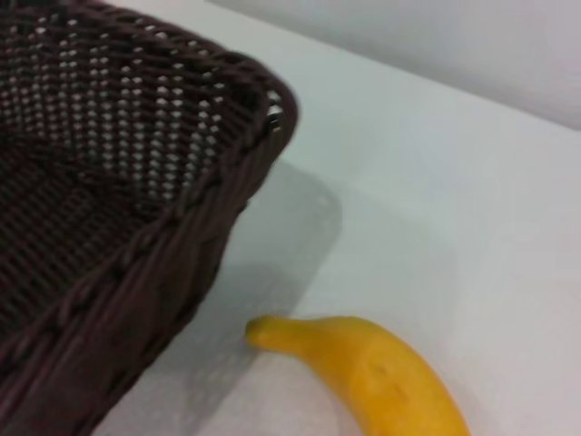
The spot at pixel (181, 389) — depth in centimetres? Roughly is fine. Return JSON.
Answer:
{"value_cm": 28}
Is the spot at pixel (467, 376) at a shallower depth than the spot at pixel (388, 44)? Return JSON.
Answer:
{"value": true}
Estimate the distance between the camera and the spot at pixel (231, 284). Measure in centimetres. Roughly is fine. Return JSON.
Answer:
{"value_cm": 32}
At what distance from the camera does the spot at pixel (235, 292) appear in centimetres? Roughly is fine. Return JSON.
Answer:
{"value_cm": 32}
